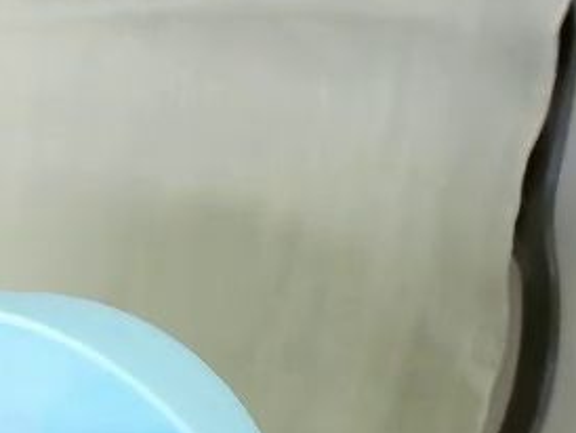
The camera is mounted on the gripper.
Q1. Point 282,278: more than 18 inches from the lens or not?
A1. nope

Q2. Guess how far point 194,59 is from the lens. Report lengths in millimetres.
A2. It's roughly 257 millimetres from the lens.

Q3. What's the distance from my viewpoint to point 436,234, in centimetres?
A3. Looks like 24.3 centimetres.

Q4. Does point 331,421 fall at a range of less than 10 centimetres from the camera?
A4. nope

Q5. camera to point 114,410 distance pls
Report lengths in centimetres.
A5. 15.3 centimetres from the camera.

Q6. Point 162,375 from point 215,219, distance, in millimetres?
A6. roughly 137 millimetres

